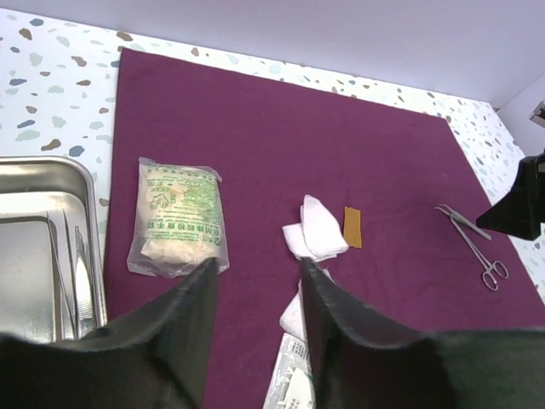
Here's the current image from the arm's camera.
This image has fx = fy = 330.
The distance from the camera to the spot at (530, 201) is 390 mm.
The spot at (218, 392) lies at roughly 274 mm from the camera.
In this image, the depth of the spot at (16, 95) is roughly 340 mm.
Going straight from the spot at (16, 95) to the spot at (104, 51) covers 123 mm.
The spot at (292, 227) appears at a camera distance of 385 mm.
